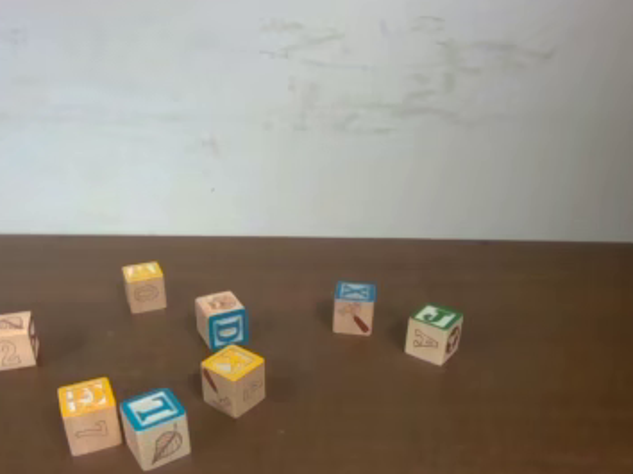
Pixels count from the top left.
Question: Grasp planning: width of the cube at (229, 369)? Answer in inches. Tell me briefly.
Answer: A grasp on the cube at (229, 369) requires a jaw opening of about 1.6 in.

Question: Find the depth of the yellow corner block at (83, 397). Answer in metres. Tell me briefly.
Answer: The yellow corner block at (83, 397) lies at roughly 0.342 m from the camera.

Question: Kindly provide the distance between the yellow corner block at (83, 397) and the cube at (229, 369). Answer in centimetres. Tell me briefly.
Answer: Going straight from the yellow corner block at (83, 397) to the cube at (229, 369) covers 8.9 cm.

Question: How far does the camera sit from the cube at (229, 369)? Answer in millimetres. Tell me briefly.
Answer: From where the picture was taken, the cube at (229, 369) is about 367 mm away.

